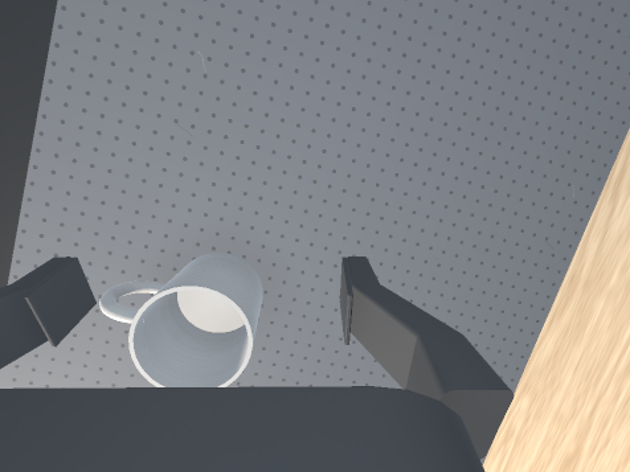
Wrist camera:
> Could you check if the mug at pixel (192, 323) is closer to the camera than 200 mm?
no
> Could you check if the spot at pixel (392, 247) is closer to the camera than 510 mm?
yes
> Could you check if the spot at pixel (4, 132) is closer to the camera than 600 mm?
no
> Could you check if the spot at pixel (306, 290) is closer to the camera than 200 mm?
no
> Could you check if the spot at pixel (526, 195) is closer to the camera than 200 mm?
no
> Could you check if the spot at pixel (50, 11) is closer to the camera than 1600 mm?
yes
